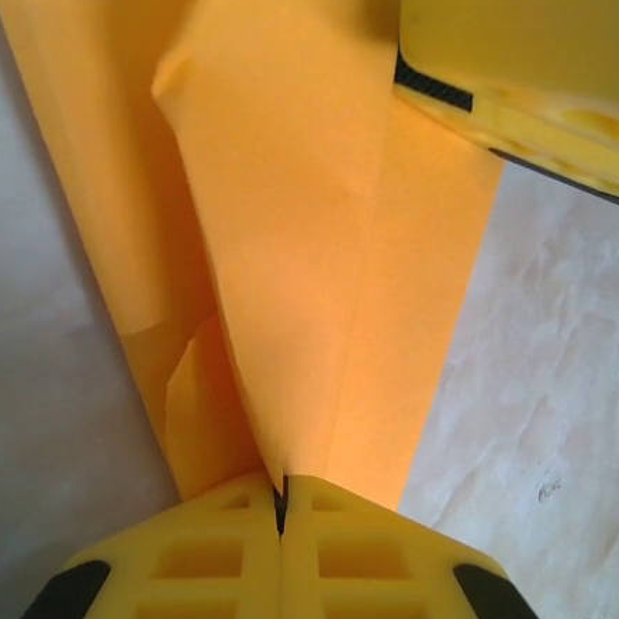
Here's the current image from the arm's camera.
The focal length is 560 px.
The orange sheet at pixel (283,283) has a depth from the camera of 8.9 centimeters.
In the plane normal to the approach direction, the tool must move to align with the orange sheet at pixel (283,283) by 0.0 centimeters to the right and 3.6 centimeters up.
